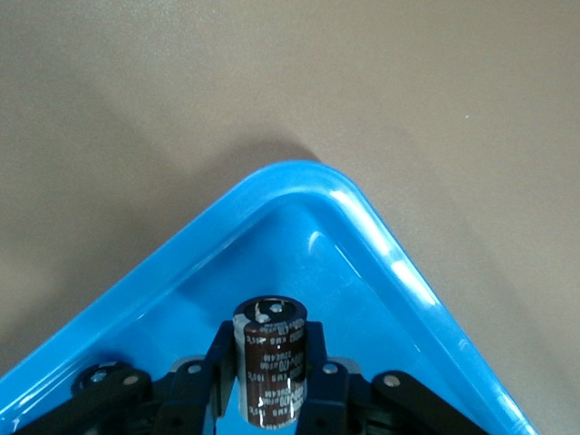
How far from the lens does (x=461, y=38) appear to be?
17.1cm

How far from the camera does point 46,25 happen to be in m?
0.148

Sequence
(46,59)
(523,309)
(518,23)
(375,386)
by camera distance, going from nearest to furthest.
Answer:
1. (375,386)
2. (46,59)
3. (518,23)
4. (523,309)

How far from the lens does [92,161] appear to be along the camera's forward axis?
16.4 centimetres

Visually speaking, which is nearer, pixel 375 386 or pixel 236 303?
pixel 375 386

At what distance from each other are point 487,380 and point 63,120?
245 mm

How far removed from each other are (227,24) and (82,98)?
0.074 metres

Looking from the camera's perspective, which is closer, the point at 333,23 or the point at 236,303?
the point at 333,23

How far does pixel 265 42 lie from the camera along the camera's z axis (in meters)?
0.161

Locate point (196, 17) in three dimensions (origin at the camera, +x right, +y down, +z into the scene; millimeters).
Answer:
(-43, -90, 154)

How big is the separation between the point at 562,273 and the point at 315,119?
18.1 centimetres

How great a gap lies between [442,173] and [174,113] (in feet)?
0.460

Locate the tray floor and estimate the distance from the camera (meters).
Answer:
(363,298), 0.198 meters

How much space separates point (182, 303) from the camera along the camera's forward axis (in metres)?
0.185

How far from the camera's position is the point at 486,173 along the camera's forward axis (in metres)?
0.191

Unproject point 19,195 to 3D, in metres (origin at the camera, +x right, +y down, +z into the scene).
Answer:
(-0.129, -0.012, 0.164)

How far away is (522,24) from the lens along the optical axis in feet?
0.569

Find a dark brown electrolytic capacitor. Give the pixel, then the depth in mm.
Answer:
(272, 376), 135 mm

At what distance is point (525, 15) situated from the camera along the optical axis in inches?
6.79
